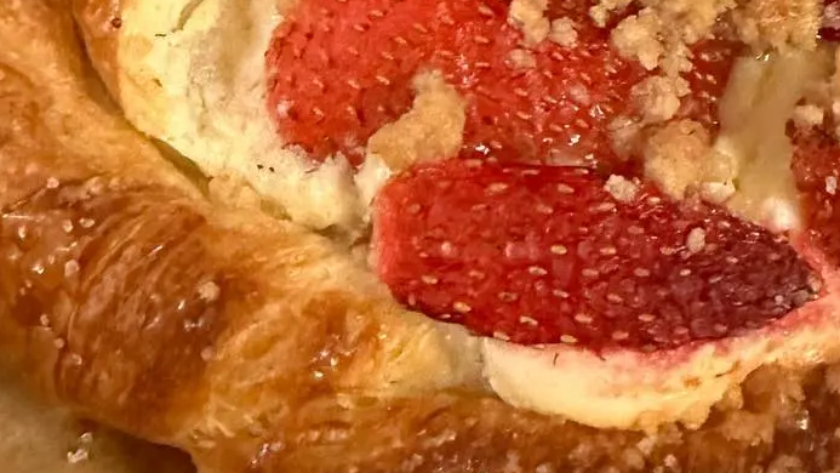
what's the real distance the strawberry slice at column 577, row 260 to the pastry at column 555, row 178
Approximately 0.8 cm.
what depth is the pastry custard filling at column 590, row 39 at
Approximately 25.7 cm.
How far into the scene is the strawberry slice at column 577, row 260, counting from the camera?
Approximately 24.1 cm.
